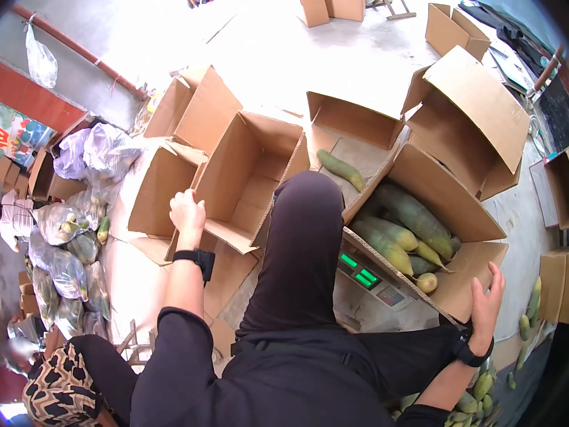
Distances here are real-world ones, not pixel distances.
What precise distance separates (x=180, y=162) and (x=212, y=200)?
25.1 centimetres

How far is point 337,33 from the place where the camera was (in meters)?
0.945

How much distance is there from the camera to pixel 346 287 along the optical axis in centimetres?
71.1

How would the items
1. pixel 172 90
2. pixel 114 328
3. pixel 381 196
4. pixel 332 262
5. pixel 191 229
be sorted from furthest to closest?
pixel 114 328
pixel 172 90
pixel 381 196
pixel 191 229
pixel 332 262

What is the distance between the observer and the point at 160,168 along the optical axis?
0.672m

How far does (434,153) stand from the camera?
53.9cm

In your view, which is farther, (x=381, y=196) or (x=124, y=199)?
(x=124, y=199)

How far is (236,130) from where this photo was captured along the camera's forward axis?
0.585 metres

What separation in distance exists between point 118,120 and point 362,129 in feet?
4.778

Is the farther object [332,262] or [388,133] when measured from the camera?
[388,133]

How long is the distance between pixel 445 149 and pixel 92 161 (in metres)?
1.697

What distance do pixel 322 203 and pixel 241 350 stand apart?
323mm

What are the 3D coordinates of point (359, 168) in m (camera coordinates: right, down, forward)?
(0.293, -0.174, 0.802)

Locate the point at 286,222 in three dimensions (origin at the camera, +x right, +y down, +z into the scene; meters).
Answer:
(0.004, 0.013, 0.345)

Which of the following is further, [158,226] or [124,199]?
[124,199]

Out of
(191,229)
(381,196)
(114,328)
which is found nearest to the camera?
(191,229)

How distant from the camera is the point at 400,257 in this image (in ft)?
1.425

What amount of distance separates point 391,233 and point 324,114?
586 millimetres

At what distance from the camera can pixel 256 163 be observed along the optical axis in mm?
827

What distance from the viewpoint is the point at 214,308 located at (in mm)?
811

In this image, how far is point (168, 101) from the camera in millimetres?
735

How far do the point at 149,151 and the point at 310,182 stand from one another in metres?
1.141

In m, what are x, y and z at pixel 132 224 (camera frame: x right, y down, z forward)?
(-0.524, 0.038, 0.626)
